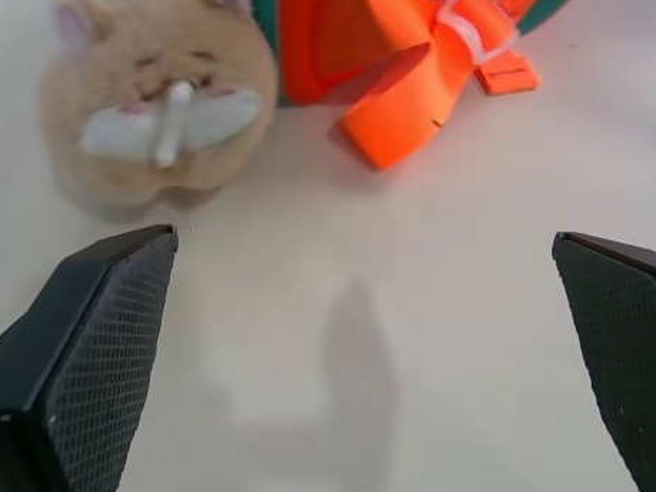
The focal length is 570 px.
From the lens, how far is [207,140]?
173mm

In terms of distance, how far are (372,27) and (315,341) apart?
4.25 inches

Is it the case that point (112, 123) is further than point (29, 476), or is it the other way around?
point (112, 123)

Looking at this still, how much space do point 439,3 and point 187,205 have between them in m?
0.12

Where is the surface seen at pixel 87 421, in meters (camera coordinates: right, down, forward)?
(-0.029, 0.021, 0.068)

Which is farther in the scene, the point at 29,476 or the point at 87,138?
the point at 87,138

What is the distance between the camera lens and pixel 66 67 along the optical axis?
0.17 meters

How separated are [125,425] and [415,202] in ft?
0.51

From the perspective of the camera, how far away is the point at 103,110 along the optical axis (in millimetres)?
162

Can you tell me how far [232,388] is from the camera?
0.18 metres

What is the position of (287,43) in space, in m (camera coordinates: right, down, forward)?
(-0.014, -0.071, 0.193)

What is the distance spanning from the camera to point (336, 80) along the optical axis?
216 millimetres

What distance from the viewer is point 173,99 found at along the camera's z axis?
0.529 feet

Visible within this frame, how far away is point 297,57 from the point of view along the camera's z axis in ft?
0.65

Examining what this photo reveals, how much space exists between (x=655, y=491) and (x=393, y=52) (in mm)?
159

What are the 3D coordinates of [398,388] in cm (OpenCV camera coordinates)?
(2.2, 4.5, 18.2)

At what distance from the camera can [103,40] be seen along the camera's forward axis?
16.4cm

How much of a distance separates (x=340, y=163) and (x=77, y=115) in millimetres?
98

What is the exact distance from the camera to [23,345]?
0.210ft

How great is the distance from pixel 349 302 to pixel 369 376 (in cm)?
2.6
